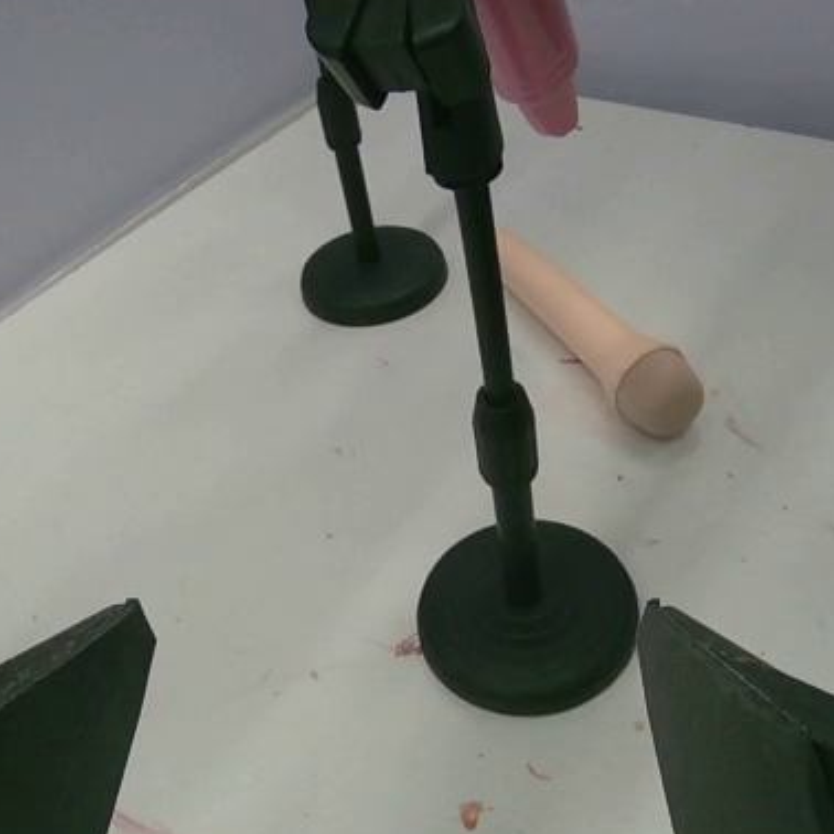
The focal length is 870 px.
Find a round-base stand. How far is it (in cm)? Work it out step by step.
Location: (347, 290)
Edge pixels: (304, 291), (444, 262)
Size in pixels = sqrt((444 - 304)**2 + (291 - 262)**2) = 143 px
True size ~ 10.5 cm
Distance = focal length * true size / size in pixels = 870 * 10.5 / 143 = 63.9 cm
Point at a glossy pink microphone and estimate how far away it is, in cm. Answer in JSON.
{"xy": [524, 14], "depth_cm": 26.9}
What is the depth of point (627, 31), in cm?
77.2
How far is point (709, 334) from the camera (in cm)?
56.1
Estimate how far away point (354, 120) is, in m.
0.556
